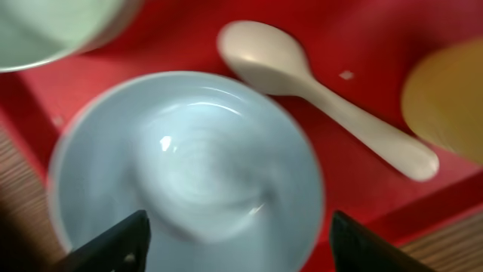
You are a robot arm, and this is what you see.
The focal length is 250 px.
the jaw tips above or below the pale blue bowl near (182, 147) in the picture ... below
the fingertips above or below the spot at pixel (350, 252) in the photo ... above
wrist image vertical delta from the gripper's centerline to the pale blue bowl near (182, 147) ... up by 4 millimeters
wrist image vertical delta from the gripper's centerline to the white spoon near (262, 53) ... up by 55 millimeters
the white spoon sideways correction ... right by 12 millimeters
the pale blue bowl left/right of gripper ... left
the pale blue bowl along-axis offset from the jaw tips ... 55 millimeters
